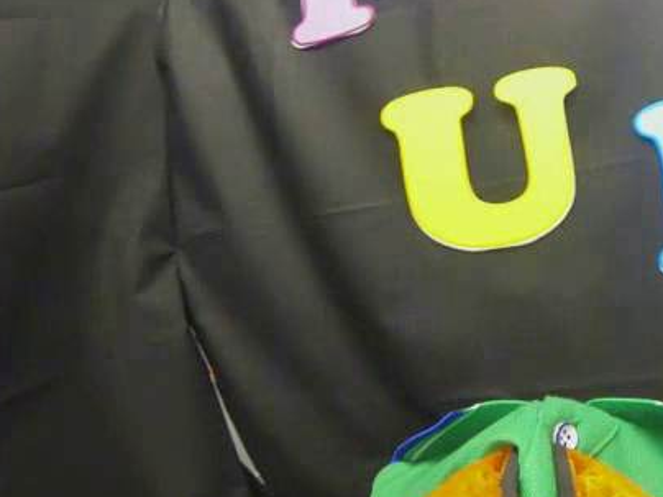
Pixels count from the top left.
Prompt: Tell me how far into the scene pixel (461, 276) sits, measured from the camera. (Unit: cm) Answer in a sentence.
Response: Relative to the camera, pixel (461, 276) sits at a depth of 83.1 cm.

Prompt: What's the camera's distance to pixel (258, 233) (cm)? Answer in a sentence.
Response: In camera coordinates, pixel (258, 233) has a depth of 96.8 cm.

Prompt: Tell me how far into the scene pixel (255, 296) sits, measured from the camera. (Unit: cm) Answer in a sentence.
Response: The distance between the lens and pixel (255, 296) is 98.5 cm.

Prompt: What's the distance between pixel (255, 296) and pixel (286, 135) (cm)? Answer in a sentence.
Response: The vector from pixel (255, 296) to pixel (286, 135) has a length of 33.3 cm.

